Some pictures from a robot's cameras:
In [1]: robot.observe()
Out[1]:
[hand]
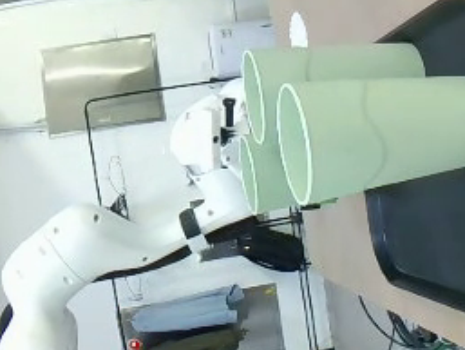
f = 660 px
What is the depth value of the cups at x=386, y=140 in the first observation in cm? 42.7 cm
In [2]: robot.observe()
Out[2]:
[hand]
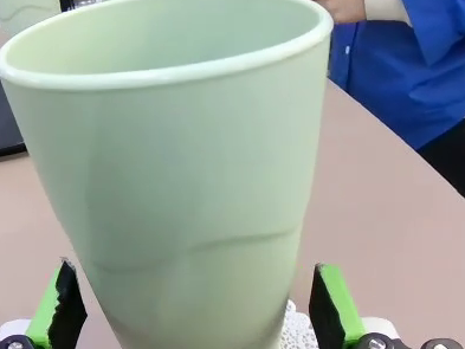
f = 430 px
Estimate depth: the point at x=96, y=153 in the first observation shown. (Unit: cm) 432.4 cm
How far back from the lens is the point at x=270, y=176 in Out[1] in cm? 65.6 cm
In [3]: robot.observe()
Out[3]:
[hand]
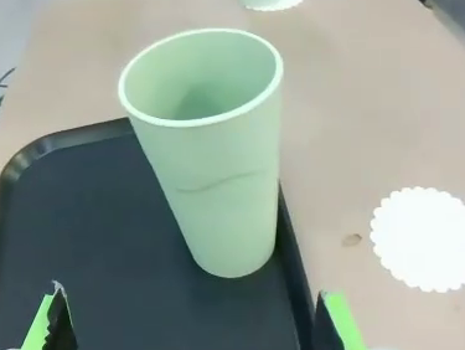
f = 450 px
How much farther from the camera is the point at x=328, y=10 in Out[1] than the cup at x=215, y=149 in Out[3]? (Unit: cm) 63.2 cm
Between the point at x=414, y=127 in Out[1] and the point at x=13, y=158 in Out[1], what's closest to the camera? The point at x=414, y=127 in Out[1]
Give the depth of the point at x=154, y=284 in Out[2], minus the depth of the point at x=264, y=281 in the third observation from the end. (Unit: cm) -423.9 cm
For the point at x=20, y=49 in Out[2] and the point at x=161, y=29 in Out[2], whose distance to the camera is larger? The point at x=161, y=29 in Out[2]
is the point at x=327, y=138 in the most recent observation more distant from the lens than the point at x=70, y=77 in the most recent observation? No
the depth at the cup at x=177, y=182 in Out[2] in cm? 7.3 cm
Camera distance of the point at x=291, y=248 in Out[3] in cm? 31.9 cm
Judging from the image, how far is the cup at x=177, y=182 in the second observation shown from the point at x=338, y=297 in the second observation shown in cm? 6.8 cm
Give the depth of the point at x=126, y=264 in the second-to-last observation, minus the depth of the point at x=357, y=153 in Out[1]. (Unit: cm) -33.7 cm
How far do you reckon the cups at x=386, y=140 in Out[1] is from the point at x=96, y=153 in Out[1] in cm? 402.6 cm
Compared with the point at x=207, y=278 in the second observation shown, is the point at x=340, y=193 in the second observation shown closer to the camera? No
